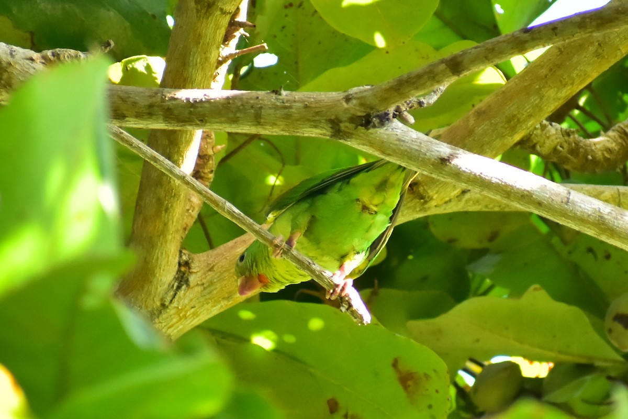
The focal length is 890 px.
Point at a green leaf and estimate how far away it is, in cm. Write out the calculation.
Position in the image: (513, 331)
Edges: (407, 328), (622, 360)
Apparent size = √((622 - 407)² + (360 - 328)²) = 217 px
Actual size ≈ 17.9 cm
Depth = focal length × actual size / apparent size = 890 × 17.9 / 217 = 73.4 cm
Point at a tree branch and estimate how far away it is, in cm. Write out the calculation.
Position in the image: (239, 220)
Edges: (110, 128), (370, 320)
Apparent size = √((370 - 110)² + (320 - 128)²) = 323 px
Actual size ≈ 20.0 cm
Depth = focal length × actual size / apparent size = 890 × 20.0 / 323 = 55.1 cm
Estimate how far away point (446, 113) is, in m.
0.74
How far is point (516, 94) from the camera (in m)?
0.65
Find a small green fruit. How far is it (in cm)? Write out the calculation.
Position in the image: (496, 386)
Edges: (477, 406), (518, 365)
Apparent size = √((518 - 477)² + (406 - 365)²) = 58 px
Actual size ≈ 4.9 cm
Depth = focal length × actual size / apparent size = 890 × 4.9 / 58 = 75.2 cm
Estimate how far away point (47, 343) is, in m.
0.33
